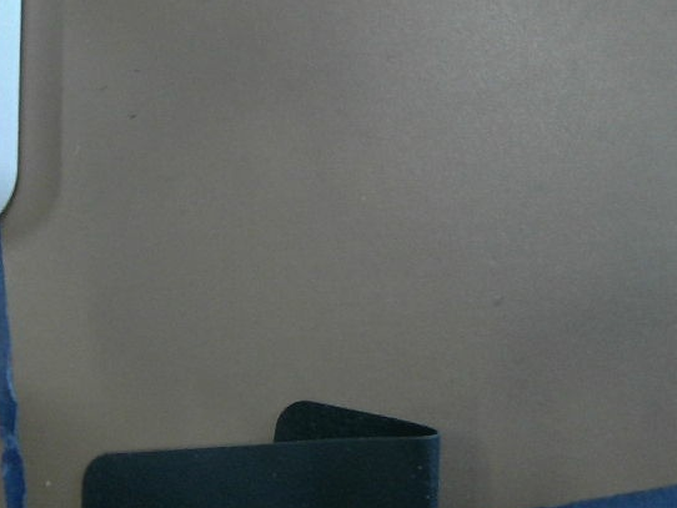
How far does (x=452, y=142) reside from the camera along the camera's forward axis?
8.61 inches

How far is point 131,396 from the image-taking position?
228 millimetres

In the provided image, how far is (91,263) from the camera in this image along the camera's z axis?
0.792 feet

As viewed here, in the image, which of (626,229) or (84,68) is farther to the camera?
(84,68)

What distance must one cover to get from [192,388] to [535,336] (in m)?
0.129

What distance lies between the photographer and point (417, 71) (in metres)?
0.226

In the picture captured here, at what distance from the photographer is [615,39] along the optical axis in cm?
21.3

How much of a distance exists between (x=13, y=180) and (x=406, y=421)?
0.635 ft

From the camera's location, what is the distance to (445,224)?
8.42 inches

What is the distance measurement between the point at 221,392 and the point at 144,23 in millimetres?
164

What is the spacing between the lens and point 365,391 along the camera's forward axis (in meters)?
0.210

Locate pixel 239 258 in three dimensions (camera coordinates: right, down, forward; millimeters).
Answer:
(-39, 2, 229)

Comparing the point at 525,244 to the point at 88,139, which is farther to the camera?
the point at 88,139

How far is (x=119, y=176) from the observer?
246 mm

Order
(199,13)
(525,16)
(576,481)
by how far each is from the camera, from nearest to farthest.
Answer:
1. (576,481)
2. (525,16)
3. (199,13)

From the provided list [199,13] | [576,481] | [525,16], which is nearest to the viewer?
[576,481]

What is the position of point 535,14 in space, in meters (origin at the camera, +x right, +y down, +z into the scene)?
(0.075, -0.092, 0.220)

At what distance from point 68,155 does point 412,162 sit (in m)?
0.149

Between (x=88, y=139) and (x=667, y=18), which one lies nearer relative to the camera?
(x=667, y=18)

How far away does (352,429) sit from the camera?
0.208 m

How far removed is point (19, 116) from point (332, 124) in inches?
5.66

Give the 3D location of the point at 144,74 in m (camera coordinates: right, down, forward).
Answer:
(-0.084, -0.078, 0.252)
